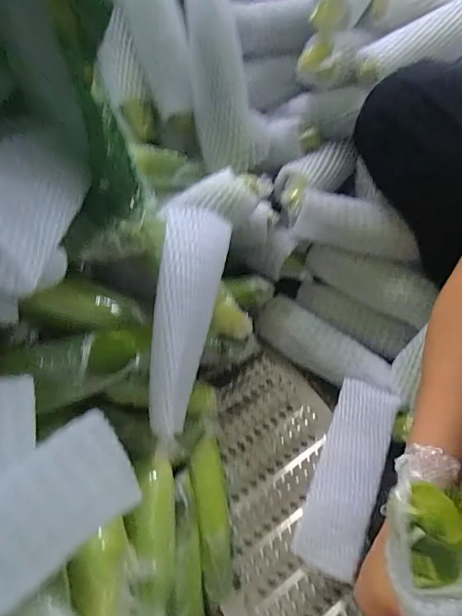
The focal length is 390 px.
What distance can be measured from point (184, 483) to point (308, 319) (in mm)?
262

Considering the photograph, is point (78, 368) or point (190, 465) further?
point (190, 465)

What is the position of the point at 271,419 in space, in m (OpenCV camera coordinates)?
(0.055, 0.151, 0.525)

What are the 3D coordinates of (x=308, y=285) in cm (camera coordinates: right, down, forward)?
(11.0, -3.2, 54.8)

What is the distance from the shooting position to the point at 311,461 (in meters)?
0.501

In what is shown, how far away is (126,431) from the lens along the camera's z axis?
39.2cm

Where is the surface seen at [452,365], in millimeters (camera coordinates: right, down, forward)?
(171, 44, 298)

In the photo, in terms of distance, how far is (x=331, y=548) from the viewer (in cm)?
42.5

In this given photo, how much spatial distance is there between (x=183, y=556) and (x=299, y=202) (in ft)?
1.385

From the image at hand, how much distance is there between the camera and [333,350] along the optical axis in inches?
19.96

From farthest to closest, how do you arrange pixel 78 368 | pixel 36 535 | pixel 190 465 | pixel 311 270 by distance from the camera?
pixel 311 270
pixel 190 465
pixel 78 368
pixel 36 535

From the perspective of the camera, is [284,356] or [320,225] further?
[284,356]

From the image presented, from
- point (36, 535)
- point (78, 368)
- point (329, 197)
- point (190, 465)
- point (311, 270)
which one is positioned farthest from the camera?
point (311, 270)

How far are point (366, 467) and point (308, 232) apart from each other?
295mm

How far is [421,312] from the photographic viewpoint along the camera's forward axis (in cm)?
49.0

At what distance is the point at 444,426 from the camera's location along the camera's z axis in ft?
0.972

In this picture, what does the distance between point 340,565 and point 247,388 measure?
232 millimetres

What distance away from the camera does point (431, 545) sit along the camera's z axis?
0.189 m

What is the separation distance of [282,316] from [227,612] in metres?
0.344

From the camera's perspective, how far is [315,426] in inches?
20.41

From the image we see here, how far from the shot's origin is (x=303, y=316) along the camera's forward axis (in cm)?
53.5

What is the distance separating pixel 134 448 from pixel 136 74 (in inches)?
18.69

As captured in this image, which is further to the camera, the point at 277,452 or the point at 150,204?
the point at 277,452
